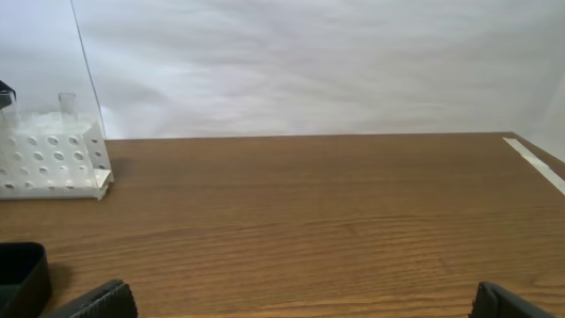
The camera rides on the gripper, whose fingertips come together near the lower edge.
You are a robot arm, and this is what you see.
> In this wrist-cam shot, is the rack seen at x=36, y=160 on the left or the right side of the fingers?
left
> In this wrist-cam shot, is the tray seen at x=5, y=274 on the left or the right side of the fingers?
left
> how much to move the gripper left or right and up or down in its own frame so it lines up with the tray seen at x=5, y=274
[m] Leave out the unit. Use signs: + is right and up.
[-0.267, -0.134]
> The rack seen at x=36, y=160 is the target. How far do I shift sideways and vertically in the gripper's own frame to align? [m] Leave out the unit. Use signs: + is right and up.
[-0.317, -0.083]
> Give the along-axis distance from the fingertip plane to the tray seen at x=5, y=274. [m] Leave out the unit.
0.160
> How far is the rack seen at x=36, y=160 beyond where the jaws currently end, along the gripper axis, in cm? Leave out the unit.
29.8
